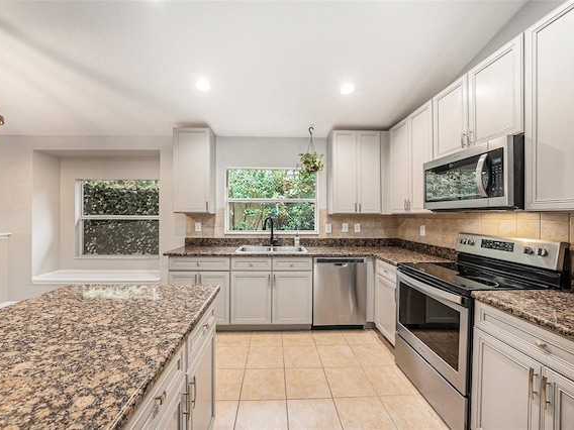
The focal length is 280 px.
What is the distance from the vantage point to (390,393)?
2.13 metres

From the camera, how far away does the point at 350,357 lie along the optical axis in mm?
2630

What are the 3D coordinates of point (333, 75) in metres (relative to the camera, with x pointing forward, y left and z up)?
(2.65, -0.44, 1.33)

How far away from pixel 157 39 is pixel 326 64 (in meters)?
1.46

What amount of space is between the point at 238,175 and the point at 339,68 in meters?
1.92

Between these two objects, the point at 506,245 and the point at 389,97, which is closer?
the point at 506,245

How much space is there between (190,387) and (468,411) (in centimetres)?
158

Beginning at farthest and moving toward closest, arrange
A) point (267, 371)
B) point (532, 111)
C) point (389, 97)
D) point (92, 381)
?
point (389, 97) > point (267, 371) > point (532, 111) > point (92, 381)

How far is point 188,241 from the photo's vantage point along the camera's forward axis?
375cm

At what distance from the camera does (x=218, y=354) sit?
2.69 metres

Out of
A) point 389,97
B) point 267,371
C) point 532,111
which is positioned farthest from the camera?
point 389,97

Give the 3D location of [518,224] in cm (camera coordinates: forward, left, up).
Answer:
(201, -166, -7)

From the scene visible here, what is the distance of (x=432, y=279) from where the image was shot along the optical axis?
194 centimetres

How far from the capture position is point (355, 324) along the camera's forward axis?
3.21 m

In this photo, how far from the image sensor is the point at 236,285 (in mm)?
3159

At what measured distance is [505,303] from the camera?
1.40m

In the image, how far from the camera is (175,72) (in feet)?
8.59

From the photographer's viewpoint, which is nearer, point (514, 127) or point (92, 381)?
point (92, 381)

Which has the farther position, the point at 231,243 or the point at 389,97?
the point at 231,243

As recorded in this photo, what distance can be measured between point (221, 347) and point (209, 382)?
1.37m

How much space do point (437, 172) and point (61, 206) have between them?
4901 millimetres

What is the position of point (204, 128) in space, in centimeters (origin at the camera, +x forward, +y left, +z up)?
(342, 102, 106)

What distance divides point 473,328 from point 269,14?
8.26 feet
